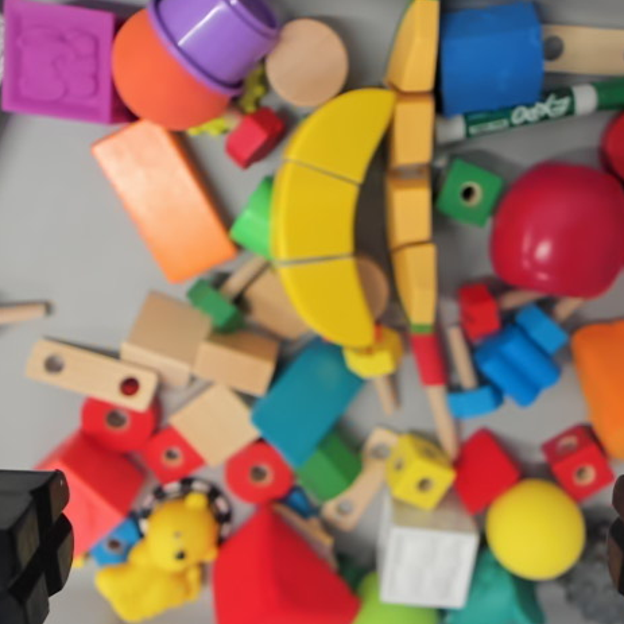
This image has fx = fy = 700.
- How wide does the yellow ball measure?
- Best guess: 59 millimetres.
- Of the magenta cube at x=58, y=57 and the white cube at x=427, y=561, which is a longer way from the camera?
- That's the white cube.
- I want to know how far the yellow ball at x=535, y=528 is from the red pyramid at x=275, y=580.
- I'd say 157 millimetres.
